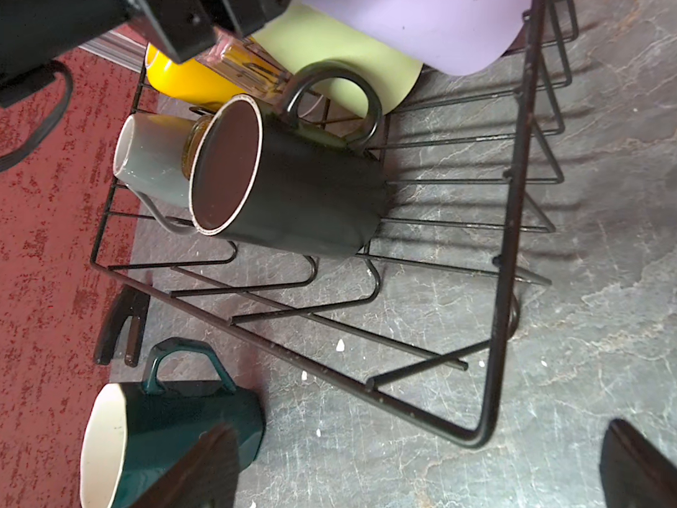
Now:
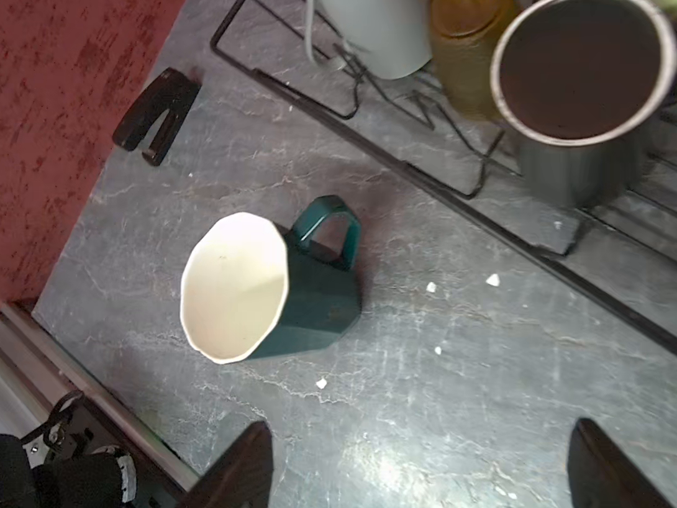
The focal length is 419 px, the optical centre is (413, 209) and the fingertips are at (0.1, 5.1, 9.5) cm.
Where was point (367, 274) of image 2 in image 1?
[264, 387]
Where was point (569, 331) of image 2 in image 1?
[396, 365]
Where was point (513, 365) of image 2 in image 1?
[367, 419]
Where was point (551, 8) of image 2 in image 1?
[214, 128]
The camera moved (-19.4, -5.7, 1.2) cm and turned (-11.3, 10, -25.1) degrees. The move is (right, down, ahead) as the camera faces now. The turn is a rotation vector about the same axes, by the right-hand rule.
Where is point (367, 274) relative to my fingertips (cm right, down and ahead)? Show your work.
Same point in image 1: (264, 387)
Lens distortion: small
With the camera's turn undone = (264, 387) rotated by (11.3, -10, 25.1) degrees = (138, 212)
Parallax in x = 138 - 367 = -229 px
Pixels from centre = 138 - 413 = -275 px
Depth = (focal length × move right - pixels from centre × move ahead) / parallax = (419 × (-19.4) - (-275) × 1.2) / (-229) = (-8128.6 - (-330)) / (-229) = -7798.6 / (-229) = 34.1 cm
Right of the camera ≈ -3.7 cm
Down from the camera ≈ 4.9 cm
From the fingertips = (right, down, depth) - fingertips = (-3.7, 4.9, 34.1) - (0.1, 5.1, 9.5) = (-3.8, -0.2, 24.6) cm
Would the fingertips close on that exact spot? no
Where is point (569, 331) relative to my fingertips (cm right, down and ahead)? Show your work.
Same point in image 1: (396, 365)
Lens distortion: small
With the camera's turn undone = (396, 365) rotated by (11.3, -10, 25.1) degrees = (279, 245)
Parallax in x = 279 - 569 = -290 px
Pixels from centre = 279 - 413 = -134 px
Depth = (focal length × move right - pixels from centre × move ahead) / parallax = (419 × (-19.4) - (-134) × 1.2) / (-290) = (-8128.6 - (-160.8)) / (-290) = -7967.8 / (-290) = 27.5 cm
Right of the camera ≈ 10.3 cm
Down from the camera ≈ 7.5 cm
From the fingertips = (right, down, depth) - fingertips = (10.3, 7.5, 27.5) - (0.1, 5.1, 9.5) = (10.2, 2.4, 18.0) cm
Would the fingertips close on that exact spot? no
